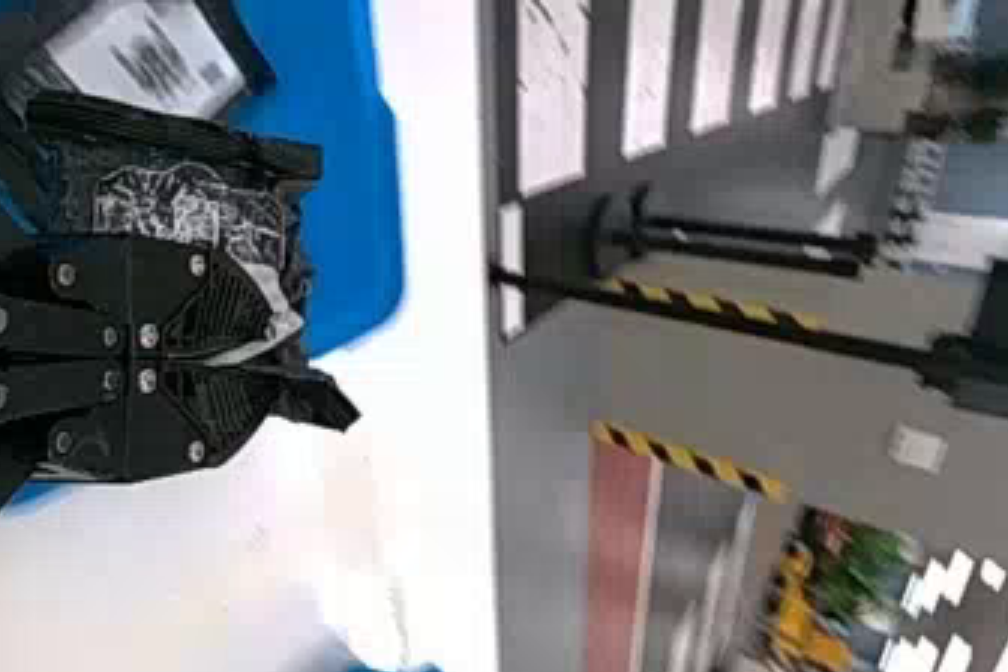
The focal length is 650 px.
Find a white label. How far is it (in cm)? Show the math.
Location: (142, 55)
Opposite edges: (60, 34), (239, 70)
Size in the image = sqrt((239 - 60)^2 + (70 - 34)^2) = 183 px
Real size ≈ 8.0 cm
Depth = focal length * real size / size in the image = 650 * 8.0 / 183 = 28.4 cm
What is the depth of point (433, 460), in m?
0.580
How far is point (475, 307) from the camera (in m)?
0.576
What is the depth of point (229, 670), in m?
0.442
